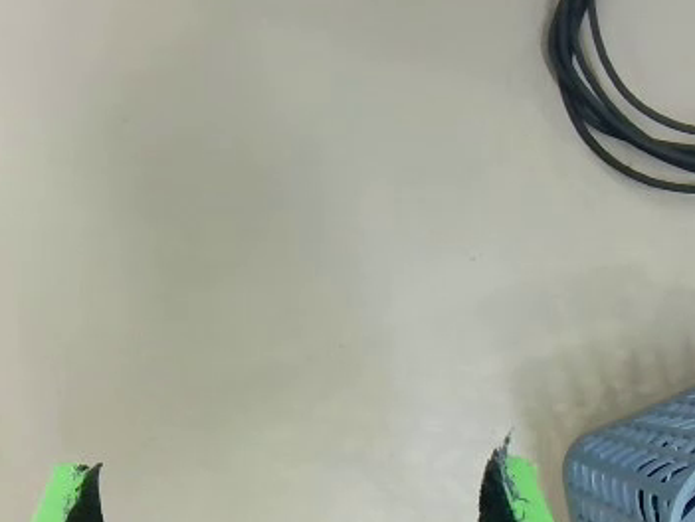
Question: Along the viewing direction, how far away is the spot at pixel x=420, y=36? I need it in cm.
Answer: around 34.3 centimeters

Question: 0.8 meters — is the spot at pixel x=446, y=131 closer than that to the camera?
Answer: yep

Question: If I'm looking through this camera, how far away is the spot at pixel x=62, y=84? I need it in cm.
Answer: around 32.6 centimeters

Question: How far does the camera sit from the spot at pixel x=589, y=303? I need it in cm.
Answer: around 33.9 centimeters

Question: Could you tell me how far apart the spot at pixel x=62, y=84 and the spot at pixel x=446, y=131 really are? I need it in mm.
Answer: around 190 millimeters

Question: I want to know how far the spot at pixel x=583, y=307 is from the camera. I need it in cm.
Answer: around 33.9 centimeters

